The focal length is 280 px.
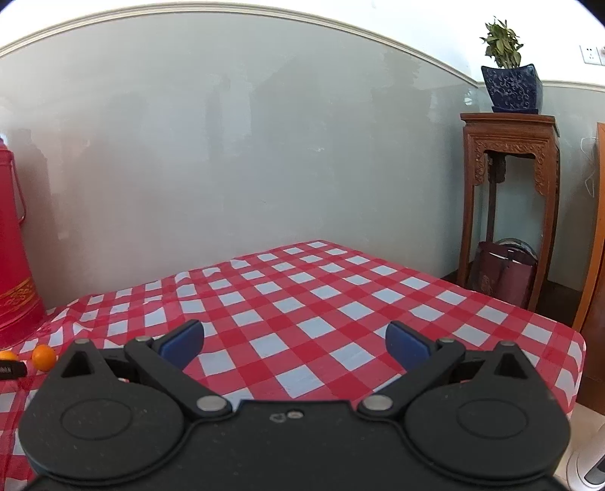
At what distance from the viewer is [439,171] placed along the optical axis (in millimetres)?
824

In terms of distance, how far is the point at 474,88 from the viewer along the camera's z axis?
87.3 cm

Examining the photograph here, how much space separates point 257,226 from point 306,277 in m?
0.187

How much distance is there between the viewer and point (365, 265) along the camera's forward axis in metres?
0.452

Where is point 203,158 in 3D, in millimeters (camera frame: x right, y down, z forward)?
(-171, -181, 478)

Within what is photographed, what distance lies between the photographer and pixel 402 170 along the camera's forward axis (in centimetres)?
73.5

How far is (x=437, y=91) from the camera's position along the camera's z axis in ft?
2.465

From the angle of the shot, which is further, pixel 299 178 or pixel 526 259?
pixel 526 259

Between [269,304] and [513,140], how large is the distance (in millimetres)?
772

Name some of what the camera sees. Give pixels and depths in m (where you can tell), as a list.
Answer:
- potted plant (510, 74)
- red checked tablecloth (302, 301): 0.358 m
- carved wooden stand (550, 189)

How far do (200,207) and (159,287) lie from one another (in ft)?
0.548

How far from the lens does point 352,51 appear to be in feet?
1.865

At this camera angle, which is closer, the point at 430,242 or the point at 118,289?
the point at 118,289

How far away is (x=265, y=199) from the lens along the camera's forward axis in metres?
0.558

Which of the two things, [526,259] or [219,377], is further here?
[526,259]

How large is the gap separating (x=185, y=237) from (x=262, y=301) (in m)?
0.229

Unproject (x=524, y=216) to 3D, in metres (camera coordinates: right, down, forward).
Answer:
(0.920, -0.160, 0.850)

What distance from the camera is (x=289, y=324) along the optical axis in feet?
1.014
